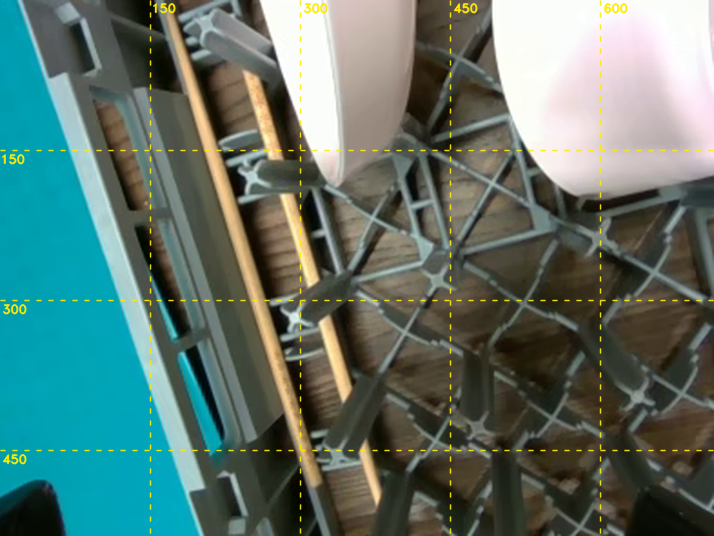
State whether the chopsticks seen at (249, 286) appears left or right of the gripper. left
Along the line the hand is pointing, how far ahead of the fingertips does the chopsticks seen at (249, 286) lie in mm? roughly 192 millimeters
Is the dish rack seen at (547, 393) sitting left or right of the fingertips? right
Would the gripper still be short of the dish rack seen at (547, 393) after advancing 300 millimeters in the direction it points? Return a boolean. false
